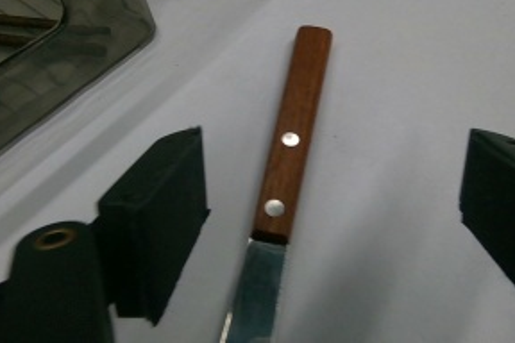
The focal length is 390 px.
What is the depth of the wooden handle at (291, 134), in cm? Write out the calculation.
Real span: about 1.4 cm
Opposite edges: (273, 130), (310, 138)
Span in pixels = sqrt((310 - 273)^2 + (138 - 130)^2) = 38 px
Depth = focal length * real span / span in pixels = 390 * 1.4 / 38 = 14.4 cm
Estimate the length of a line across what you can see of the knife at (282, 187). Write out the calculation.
Real span: about 1.3 cm
Opposite edges: (263, 183), (299, 192)
Span in pixels = sqrt((299 - 263)^2 + (192 - 183)^2) = 37 px
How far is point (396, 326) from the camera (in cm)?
11.9
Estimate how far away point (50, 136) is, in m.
0.154
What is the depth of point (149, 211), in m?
0.067
